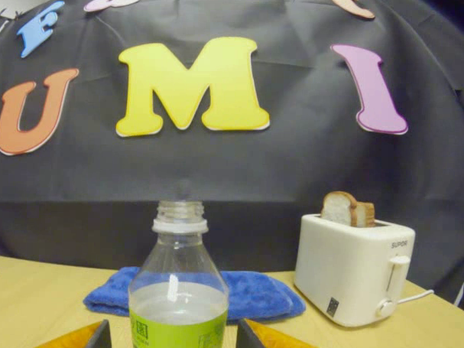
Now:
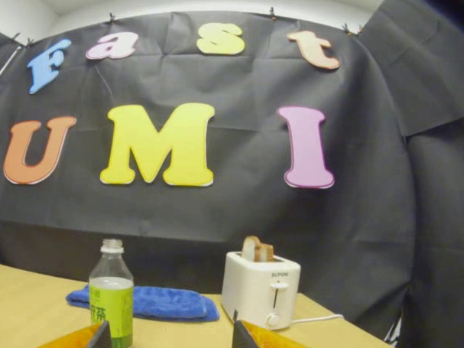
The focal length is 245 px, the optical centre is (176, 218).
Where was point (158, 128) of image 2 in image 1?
[187, 64]
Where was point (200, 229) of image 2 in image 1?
[260, 185]
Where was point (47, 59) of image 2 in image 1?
[38, 22]
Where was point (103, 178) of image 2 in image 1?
[120, 130]
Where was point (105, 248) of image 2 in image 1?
[162, 222]
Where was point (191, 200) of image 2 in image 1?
[243, 148]
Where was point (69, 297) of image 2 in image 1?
[89, 300]
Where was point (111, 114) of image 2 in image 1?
[123, 56]
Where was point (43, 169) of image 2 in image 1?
[42, 131]
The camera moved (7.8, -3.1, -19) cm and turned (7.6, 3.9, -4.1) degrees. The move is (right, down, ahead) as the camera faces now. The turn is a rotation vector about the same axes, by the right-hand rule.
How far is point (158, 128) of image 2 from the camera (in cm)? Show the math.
In image 1: (187, 64)
Lens distortion: too large to triangulate
Estimated depth ≈ 75.4 cm
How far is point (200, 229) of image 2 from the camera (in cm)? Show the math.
In image 1: (260, 185)
Lens distortion: too large to triangulate
Estimated depth ≈ 69.5 cm
